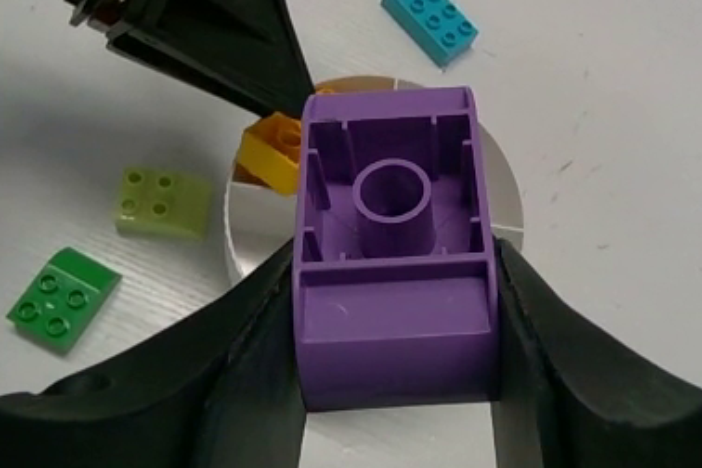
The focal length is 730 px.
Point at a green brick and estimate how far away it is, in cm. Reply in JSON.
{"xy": [73, 285], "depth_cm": 37.4}
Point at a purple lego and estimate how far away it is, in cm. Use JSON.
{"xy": [394, 264], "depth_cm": 11.6}
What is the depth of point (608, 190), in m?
0.507
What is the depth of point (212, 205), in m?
0.427
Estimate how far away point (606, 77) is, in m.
0.544
